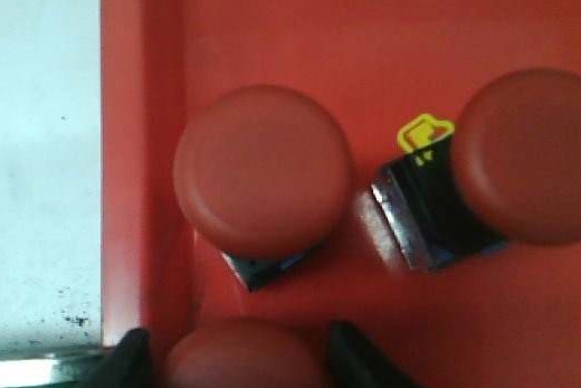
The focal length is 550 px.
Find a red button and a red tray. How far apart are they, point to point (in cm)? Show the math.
Red button: at (264, 170), depth ≈ 11.5 cm
Red tray: at (388, 44), depth ≈ 20.2 cm
Offset across the image ≈ 7.3 cm
Depth offset = 20.2 - 11.5 = 8.7 cm
Straight-line distance = √(offset across the image² + depth offset²) = √(7.3² + 8.7²) = 11.4 cm
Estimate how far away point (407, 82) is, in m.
0.199
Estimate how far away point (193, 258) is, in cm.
18.6
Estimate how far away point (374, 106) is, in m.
0.197
